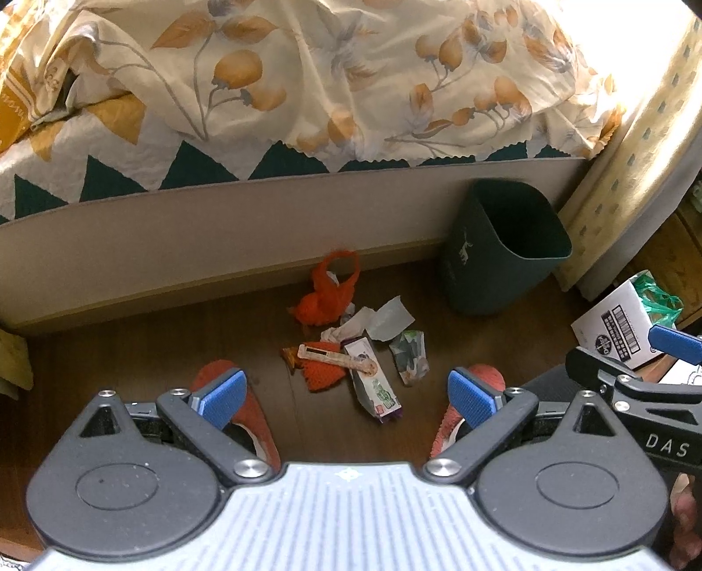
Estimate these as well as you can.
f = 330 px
Point to a thin tan stick wrapper, then give the depth in centimeters. Not visible? Then just say none. -> column 334, row 354, 68.0 cm
Is there a flowery bed cover in this image? (yes/no) -> Yes.
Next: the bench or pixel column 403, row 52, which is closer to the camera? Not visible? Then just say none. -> none
